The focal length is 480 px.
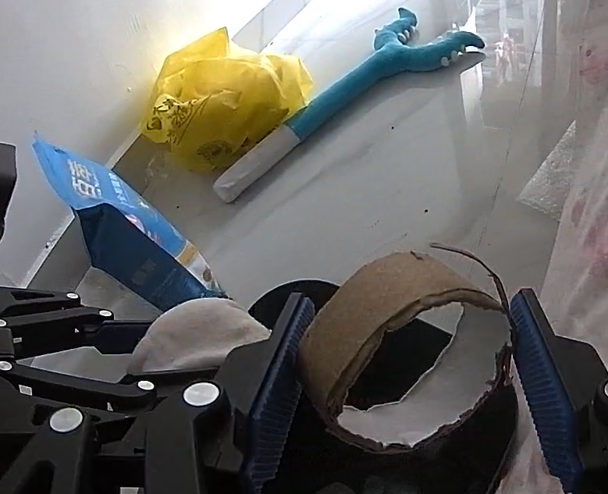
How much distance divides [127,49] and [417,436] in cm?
95.5

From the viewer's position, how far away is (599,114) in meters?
0.29

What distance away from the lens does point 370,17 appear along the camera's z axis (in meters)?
1.15

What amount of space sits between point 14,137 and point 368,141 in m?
0.66

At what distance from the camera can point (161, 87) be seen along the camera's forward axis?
2.899ft

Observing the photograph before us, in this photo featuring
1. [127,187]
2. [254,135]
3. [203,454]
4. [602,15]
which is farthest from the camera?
[254,135]

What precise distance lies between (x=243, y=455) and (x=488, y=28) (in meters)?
1.14

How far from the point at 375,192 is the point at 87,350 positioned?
57.1 cm

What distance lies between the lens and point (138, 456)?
0.08 m

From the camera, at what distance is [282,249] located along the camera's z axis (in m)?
0.79

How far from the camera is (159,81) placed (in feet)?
2.95

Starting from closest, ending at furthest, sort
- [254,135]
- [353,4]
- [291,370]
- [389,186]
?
1. [291,370]
2. [389,186]
3. [254,135]
4. [353,4]

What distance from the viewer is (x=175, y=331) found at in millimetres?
237

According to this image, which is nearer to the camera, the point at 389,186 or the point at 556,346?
the point at 556,346

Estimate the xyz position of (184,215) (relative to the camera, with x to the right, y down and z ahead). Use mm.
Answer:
(-232, -56, 907)

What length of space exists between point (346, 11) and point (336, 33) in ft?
0.41

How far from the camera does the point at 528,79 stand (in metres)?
0.84

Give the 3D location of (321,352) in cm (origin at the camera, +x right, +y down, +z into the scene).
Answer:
(0.3, 2.2, 9.7)

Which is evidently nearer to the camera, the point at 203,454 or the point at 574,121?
the point at 203,454

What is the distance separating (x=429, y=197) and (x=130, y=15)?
2.245ft

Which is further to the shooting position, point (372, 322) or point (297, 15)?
point (297, 15)

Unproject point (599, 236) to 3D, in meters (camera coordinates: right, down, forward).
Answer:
(0.154, -0.002, 0.219)

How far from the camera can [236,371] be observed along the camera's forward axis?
0.10 metres
